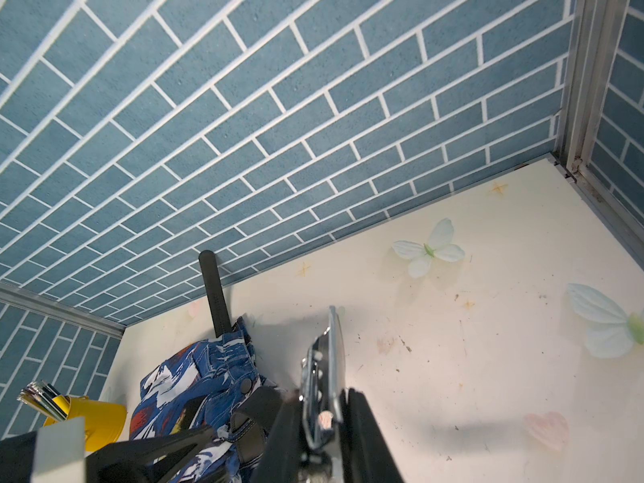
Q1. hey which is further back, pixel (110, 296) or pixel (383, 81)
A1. pixel (110, 296)

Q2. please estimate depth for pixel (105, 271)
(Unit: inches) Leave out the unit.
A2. 25.0

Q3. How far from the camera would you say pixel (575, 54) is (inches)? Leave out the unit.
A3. 13.2

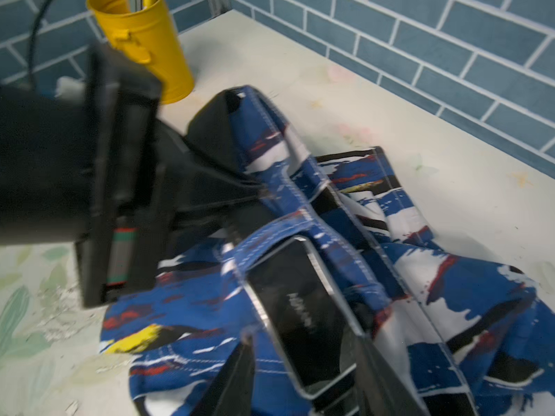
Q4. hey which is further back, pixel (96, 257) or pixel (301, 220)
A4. pixel (301, 220)

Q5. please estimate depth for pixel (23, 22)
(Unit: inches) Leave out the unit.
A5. 16.3

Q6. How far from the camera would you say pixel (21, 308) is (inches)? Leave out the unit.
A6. 10.1

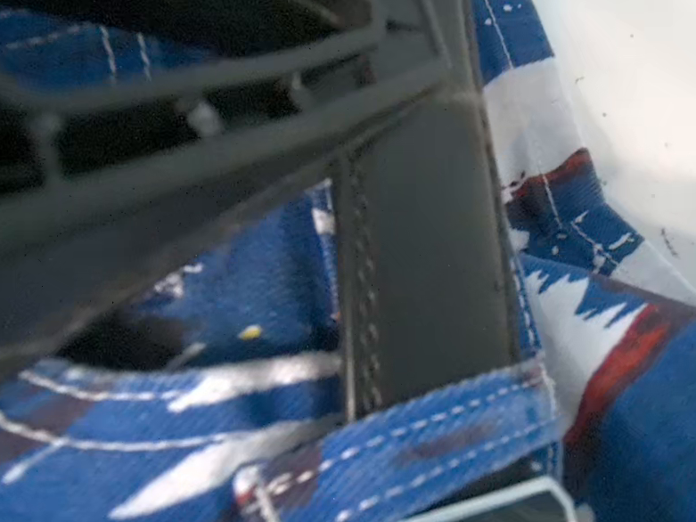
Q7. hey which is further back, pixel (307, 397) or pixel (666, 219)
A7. pixel (666, 219)

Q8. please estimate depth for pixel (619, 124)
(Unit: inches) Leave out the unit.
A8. 7.8

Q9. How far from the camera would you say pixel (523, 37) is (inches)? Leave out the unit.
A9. 7.4

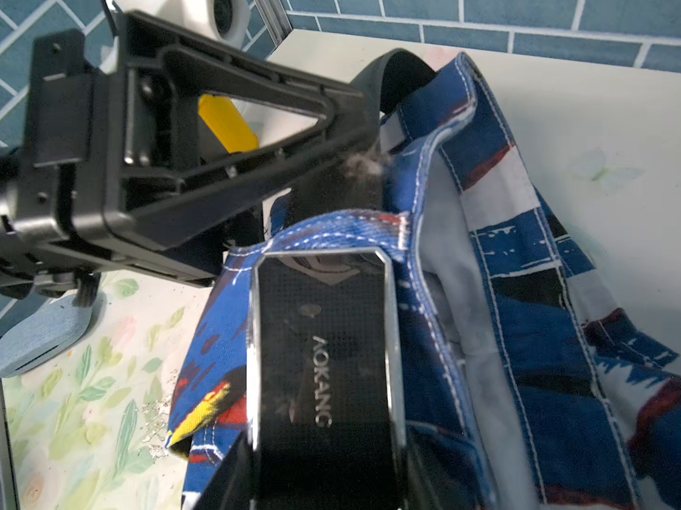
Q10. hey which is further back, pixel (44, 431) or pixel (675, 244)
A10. pixel (44, 431)

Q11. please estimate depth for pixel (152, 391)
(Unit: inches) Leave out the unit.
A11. 12.7

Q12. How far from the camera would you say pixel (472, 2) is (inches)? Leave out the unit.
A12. 14.5

